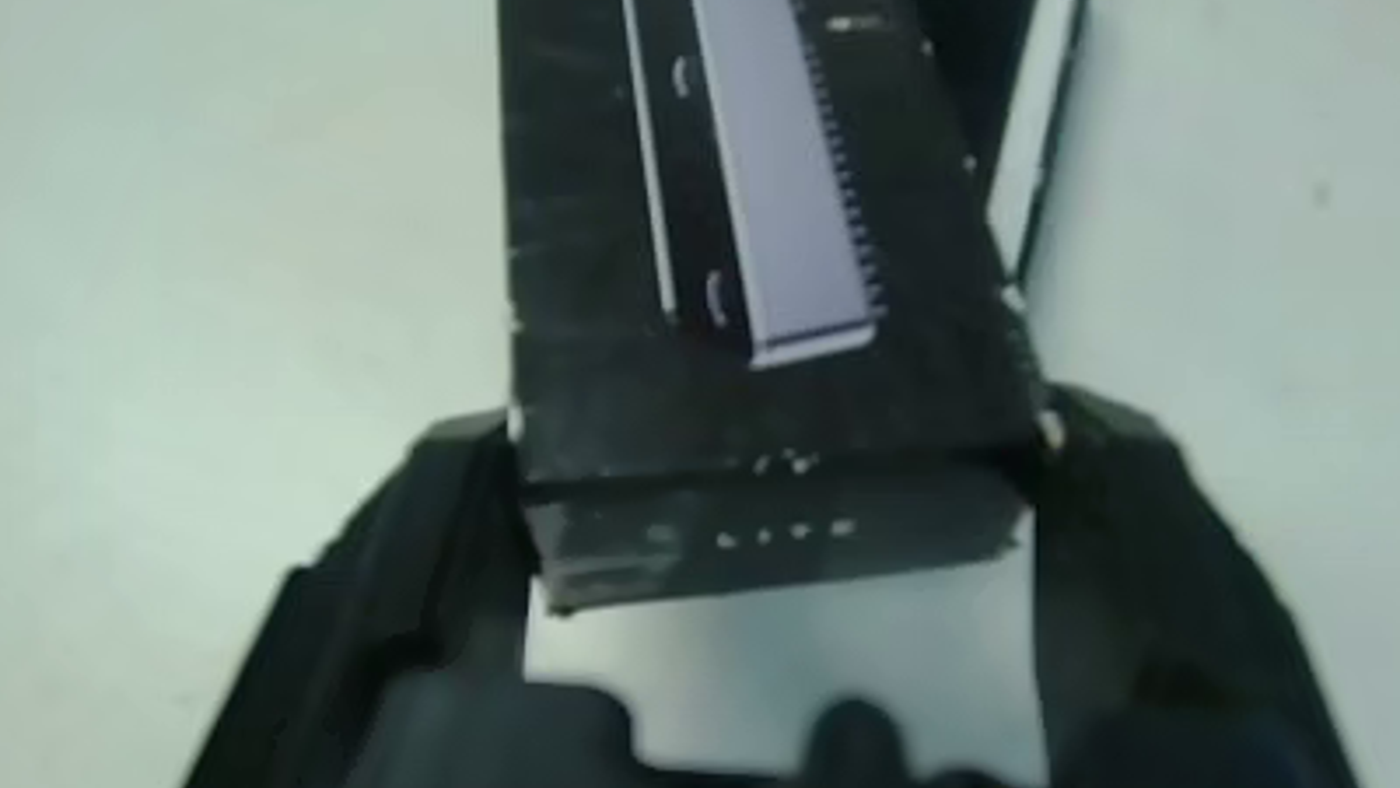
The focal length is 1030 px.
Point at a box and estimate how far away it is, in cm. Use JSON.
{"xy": [775, 362], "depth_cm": 10.4}
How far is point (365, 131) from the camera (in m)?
0.201
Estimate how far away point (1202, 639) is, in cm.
7.7
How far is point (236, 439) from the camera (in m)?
0.172
